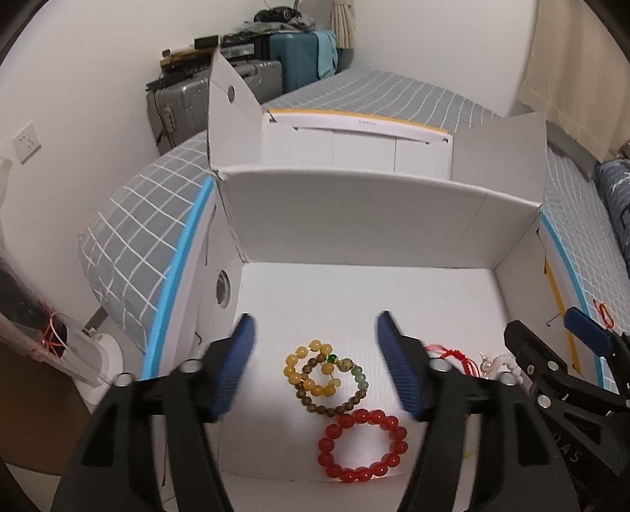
[request] Which has more distance from the camera: the open white box @ [356, 220] or the spot at pixel [138, 152]?
[reply] The spot at pixel [138, 152].
[request] Which of the spot at pixel [145, 311] and the spot at pixel [311, 422] is at the front, depth-wise?
[reply] The spot at pixel [311, 422].
[request] What depth does the camera see the spot at pixel [268, 63] at?
[reply] 67.1cm.
[request] Where along the depth axis is the spot at pixel [247, 463], counting from the camera?
[reply] 15.0cm.
[request] Between the spot at pixel [485, 384] and the spot at pixel [176, 331], which is at greater depth?
[reply] The spot at pixel [176, 331].
[request] Please determine how far apart the spot at pixel [311, 422] and the open white box @ [356, 220] are.
[reply] 18.3cm.
